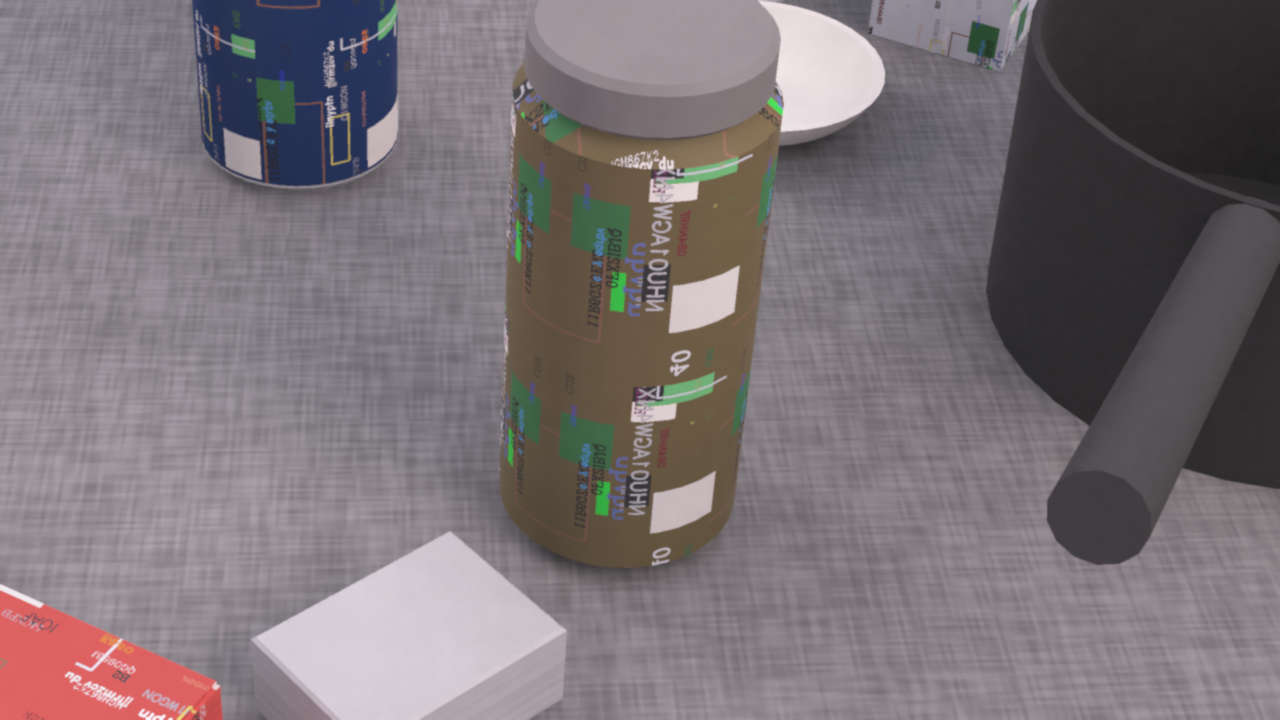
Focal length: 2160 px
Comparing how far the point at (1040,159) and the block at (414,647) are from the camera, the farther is the point at (1040,159).
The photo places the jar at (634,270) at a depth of 518 mm.
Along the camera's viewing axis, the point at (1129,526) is 442 mm out.
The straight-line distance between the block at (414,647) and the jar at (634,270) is 106 mm.
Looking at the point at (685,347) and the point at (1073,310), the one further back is the point at (1073,310).
